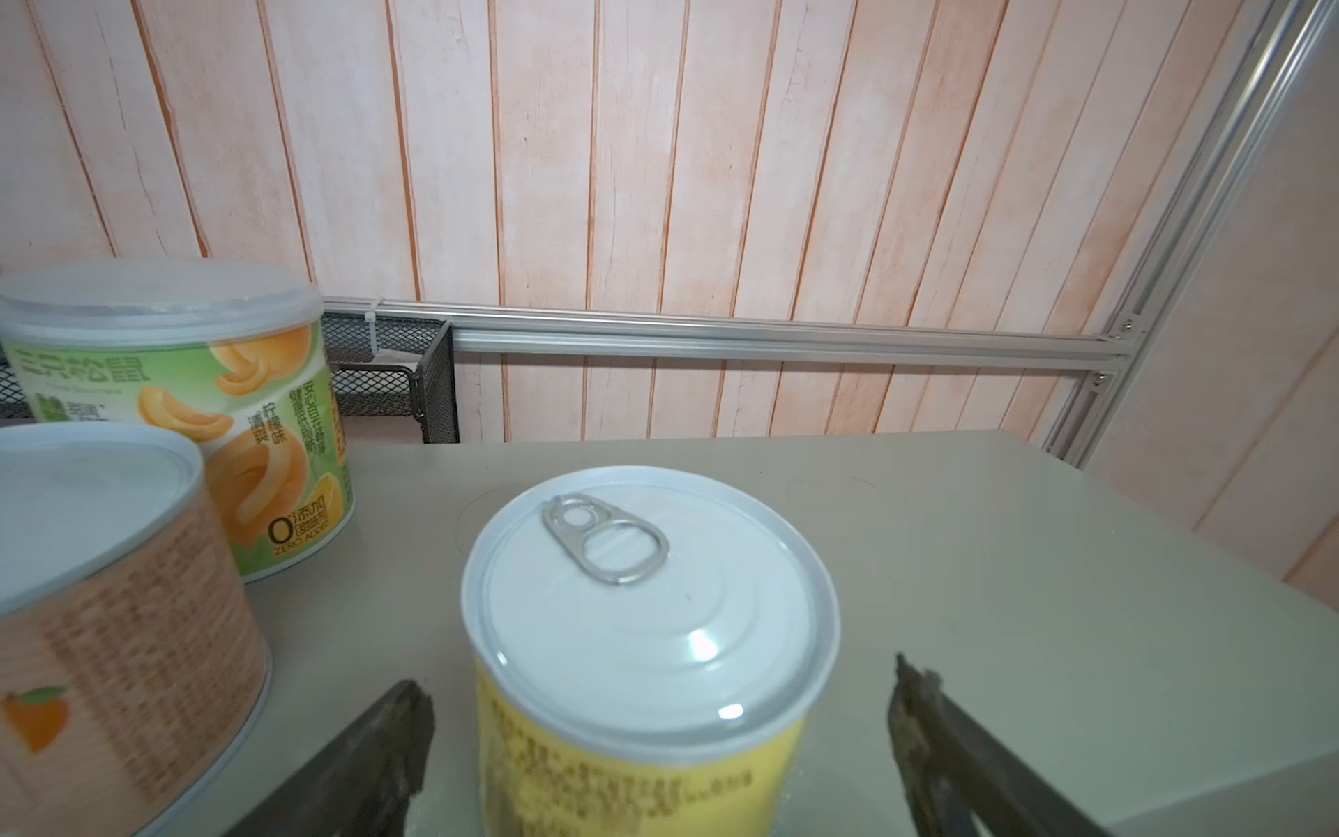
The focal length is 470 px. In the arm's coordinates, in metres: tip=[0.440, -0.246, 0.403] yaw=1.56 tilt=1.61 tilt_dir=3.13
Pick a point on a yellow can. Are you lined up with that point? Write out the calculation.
Yellow can: pixel (653, 616)
Spot straight below the gripper: (652, 702)
Offset right in the picture ≈ -0.001 m
Offset up in the picture ≈ 0.003 m
Picture right, in the arm's axes = (cos(yaw), sin(yaw)) = (cos(1.56), sin(1.56)) = (0.011, 1.000)
Picture up, in the arm's axes = (-sin(yaw), cos(yaw)) = (-1.000, 0.011)
Move = offset right × picture right + offset up × picture up = -0.001 × (0.011, 1.000) + 0.003 × (-1.000, 0.011) = (-0.003, -0.001) m
New position = tip + move = (0.440, -0.246) + (-0.003, -0.001) = (0.437, -0.247) m
Length of the move = √((-0.003)² + (-0.001)²) = 0.003 m
Lined up (within 0.02 m)? 0.003 < 0.02, so yes
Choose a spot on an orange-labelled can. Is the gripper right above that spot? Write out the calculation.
Orange-labelled can: pixel (109, 579)
Spot straight below the gripper: (652, 702)
Offset right in the picture ≈ -0.101 m
Offset up in the picture ≈ 0.005 m
Picture right, in the arm's axes = (cos(yaw), sin(yaw)) = (cos(1.56), sin(1.56)) = (0.011, 1.000)
Picture up, in the arm's axes = (-sin(yaw), cos(yaw)) = (-1.000, 0.011)
Move = offset right × picture right + offset up × picture up = -0.101 × (0.011, 1.000) + 0.005 × (-1.000, 0.011) = (-0.006, -0.101) m
New position = tip + move = (0.440, -0.246) + (-0.006, -0.101) = (0.434, -0.347) m
Length of the move = √((-0.006)² + (-0.101)²) = 0.101 m
Lined up (within 0.02 m)? 0.101 ≥ 0.02, so no
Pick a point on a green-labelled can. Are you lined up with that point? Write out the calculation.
Green-labelled can: pixel (182, 377)
Spot straight below the gripper: (652, 702)
Offset right in the picture ≈ -0.134 m
Offset up in the picture ≈ 0.063 m
Picture right, in the arm's axes = (cos(yaw), sin(yaw)) = (cos(1.56), sin(1.56)) = (0.011, 1.000)
Picture up, in the arm's axes = (-sin(yaw), cos(yaw)) = (-1.000, 0.011)
Move = offset right × picture right + offset up × picture up = -0.134 × (0.011, 1.000) + 0.063 × (-1.000, 0.011) = (-0.064, -0.133) m
New position = tip + move = (0.440, -0.246) + (-0.064, -0.133) = (0.376, -0.379) m
Length of the move = √((-0.064)² + (-0.133)²) = 0.148 m
Lined up (within 0.02 m)? 0.148 ≥ 0.02, so no
